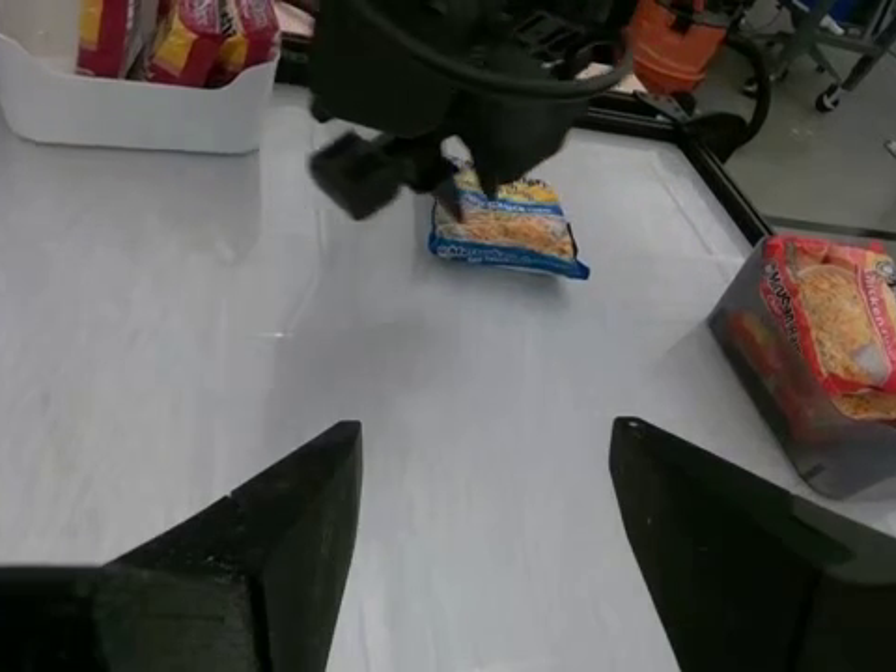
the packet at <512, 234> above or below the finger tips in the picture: Above
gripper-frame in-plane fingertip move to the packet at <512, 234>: 54 mm to the right, 32 mm down
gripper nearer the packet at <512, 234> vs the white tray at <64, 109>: The packet
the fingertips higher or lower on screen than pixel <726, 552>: Higher
